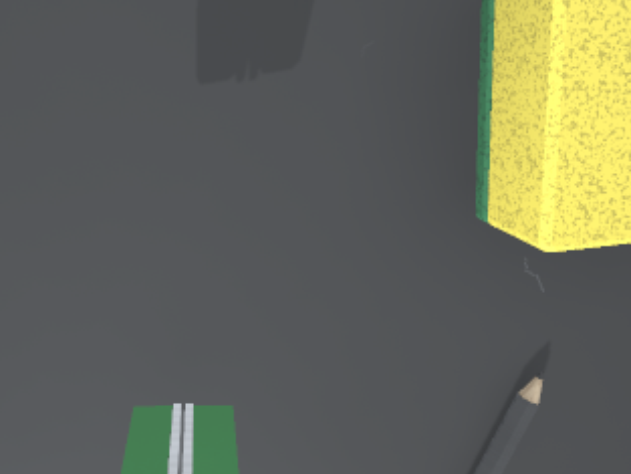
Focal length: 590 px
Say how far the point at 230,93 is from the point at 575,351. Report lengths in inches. roughly 5.7 inches
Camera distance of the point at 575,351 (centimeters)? roughly 21.7 centimeters
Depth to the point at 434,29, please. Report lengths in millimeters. roughly 173 millimeters
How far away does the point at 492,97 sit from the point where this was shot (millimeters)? roughly 174 millimeters
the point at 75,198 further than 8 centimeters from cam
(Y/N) Y
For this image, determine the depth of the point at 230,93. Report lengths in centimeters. roughly 16.3 centimeters
